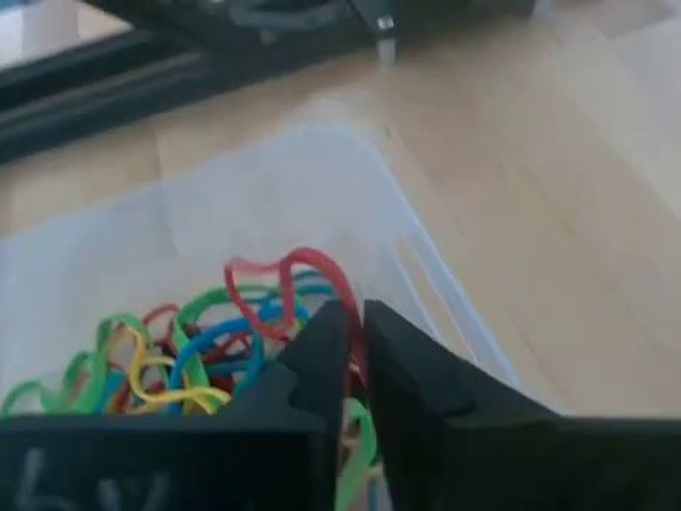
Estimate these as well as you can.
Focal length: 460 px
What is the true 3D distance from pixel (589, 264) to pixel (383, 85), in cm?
15.5 centimetres.
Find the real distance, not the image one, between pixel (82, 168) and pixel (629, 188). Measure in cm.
30.2 centimetres.
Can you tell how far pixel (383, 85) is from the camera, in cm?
28.6 centimetres.
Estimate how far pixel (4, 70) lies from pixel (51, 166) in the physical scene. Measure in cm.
7.7 centimetres.
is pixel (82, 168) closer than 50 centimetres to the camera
Yep.
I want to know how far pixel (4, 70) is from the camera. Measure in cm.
28.1 centimetres.
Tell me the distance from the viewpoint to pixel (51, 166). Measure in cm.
27.3 centimetres.
